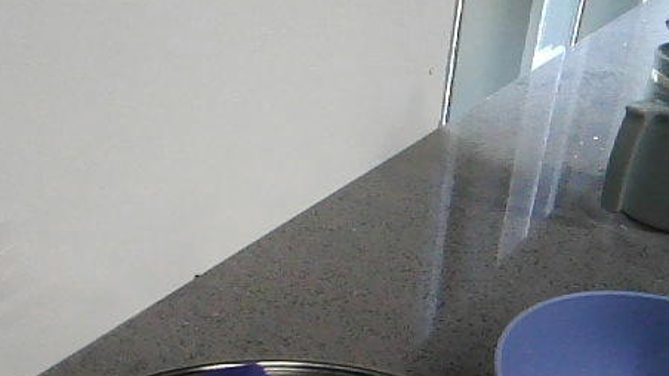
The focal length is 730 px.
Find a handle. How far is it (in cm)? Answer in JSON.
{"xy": [643, 113], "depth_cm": 51.4}
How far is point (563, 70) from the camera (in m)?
0.88
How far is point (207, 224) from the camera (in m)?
0.49
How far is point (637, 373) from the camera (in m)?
0.38
